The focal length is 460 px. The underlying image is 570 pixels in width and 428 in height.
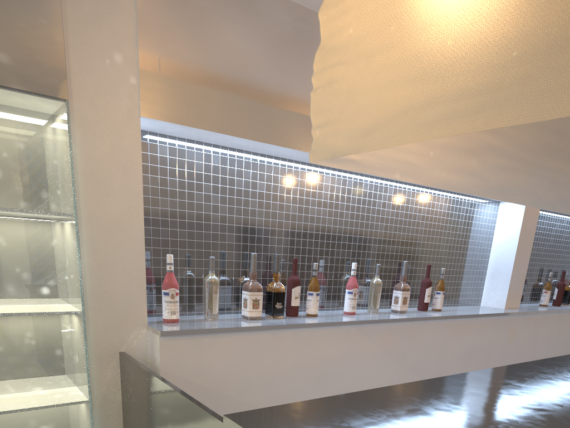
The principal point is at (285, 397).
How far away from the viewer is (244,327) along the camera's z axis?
1.25 metres

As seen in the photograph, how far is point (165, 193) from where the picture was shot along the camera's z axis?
1239 mm

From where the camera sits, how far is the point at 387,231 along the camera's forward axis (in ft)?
5.75

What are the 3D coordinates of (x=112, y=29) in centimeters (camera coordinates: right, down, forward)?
(-36, -78, 96)

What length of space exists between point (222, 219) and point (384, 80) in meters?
0.89

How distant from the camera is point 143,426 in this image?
3.55 feet

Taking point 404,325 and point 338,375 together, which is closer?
point 338,375

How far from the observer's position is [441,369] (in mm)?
1858

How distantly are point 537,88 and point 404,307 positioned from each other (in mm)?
1374

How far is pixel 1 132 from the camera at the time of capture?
897 millimetres

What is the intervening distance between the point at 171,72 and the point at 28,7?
0.94 feet

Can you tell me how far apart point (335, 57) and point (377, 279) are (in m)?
1.11

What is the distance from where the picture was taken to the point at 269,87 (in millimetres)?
1190

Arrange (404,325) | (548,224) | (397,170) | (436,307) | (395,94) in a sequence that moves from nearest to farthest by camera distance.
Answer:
(395,94) < (397,170) < (404,325) < (436,307) < (548,224)

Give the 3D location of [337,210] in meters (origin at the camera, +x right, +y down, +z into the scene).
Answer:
(0.18, -0.65, 1.59)

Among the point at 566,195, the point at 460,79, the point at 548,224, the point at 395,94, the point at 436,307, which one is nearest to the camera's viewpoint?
the point at 460,79

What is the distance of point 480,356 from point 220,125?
1415 millimetres

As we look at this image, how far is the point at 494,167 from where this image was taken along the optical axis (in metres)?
0.90

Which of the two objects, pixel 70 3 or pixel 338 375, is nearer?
pixel 70 3

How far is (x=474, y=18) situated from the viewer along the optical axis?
0.44 metres

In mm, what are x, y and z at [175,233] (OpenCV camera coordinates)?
(-307, -463, 1285)

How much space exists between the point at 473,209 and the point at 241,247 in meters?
1.19

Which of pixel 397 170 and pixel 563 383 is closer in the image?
pixel 397 170
